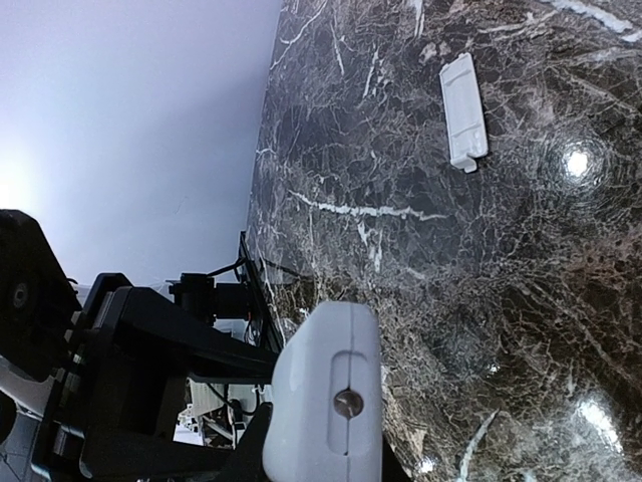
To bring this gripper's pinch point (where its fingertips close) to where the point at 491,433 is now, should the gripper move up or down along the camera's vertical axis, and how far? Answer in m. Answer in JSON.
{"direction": "down", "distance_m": 0.033}

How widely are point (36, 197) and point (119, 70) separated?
32.2 cm

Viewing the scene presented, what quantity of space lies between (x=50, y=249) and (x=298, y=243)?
0.303 m

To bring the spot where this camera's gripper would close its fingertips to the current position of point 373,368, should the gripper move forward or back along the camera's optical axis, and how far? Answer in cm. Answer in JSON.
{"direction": "back", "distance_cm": 3.4}

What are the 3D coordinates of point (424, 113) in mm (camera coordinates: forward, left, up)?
(180, -65, 73)

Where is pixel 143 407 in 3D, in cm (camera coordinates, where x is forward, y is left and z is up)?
(13.3, 7.7, -7.6)

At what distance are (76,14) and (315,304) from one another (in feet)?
2.289

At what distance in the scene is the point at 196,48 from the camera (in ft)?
1.856

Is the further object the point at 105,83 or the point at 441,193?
the point at 105,83

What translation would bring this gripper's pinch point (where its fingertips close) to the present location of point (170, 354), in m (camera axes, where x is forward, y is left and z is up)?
(0.049, 0.065, 0.000)

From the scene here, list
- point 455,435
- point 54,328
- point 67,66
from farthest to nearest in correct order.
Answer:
point 67,66, point 455,435, point 54,328

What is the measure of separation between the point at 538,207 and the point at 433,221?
6.5 cm

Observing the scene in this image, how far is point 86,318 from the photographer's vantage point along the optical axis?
125 mm

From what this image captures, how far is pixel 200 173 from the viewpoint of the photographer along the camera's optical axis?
66.4cm

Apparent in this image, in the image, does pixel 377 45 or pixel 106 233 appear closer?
pixel 377 45

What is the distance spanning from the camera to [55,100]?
512mm

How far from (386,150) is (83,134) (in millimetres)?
626

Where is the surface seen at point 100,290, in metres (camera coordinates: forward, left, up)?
(0.138, 0.098, -0.023)

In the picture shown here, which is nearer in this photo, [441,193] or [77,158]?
[441,193]

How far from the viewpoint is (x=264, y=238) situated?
54.1 cm

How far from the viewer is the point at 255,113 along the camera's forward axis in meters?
0.646

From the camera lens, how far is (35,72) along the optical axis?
47.4cm

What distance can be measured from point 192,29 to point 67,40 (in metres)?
0.259

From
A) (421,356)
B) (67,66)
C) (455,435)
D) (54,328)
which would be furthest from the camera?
(67,66)

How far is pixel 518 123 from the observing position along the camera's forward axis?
4.73 inches

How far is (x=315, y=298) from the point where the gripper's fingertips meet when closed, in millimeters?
233

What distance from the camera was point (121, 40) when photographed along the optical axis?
51.5 centimetres
